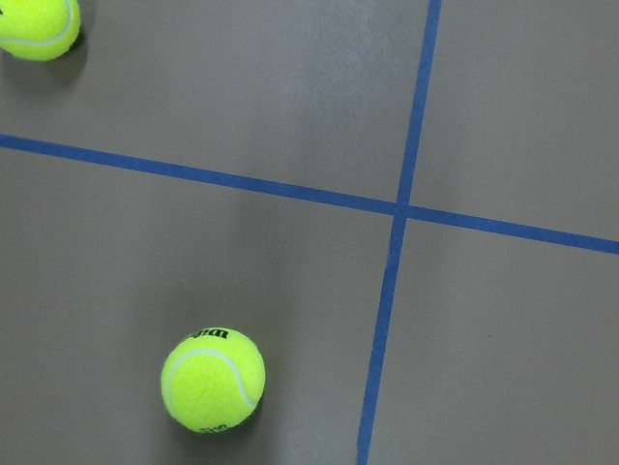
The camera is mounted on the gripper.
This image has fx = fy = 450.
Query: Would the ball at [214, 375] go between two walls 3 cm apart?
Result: no
